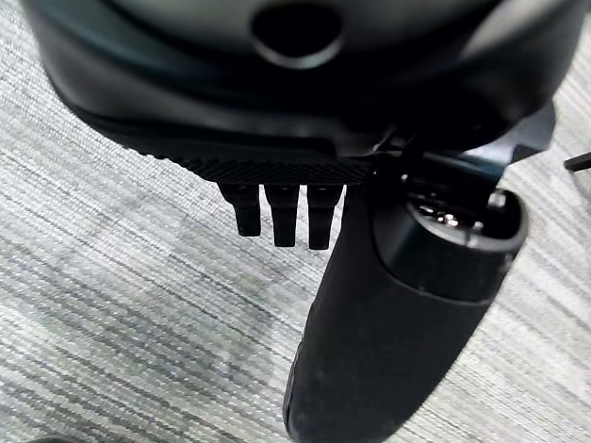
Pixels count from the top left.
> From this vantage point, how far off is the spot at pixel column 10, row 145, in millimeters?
That's 214 mm.
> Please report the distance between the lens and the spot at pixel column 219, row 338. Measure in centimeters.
Roughly 22.1 cm.
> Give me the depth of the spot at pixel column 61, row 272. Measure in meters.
It's about 0.203 m away.
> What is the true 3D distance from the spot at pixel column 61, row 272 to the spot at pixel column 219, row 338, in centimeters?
Straight line: 11.7 cm.
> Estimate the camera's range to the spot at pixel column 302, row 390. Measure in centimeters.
Depth: 8.3 cm.
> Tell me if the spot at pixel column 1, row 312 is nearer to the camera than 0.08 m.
nope
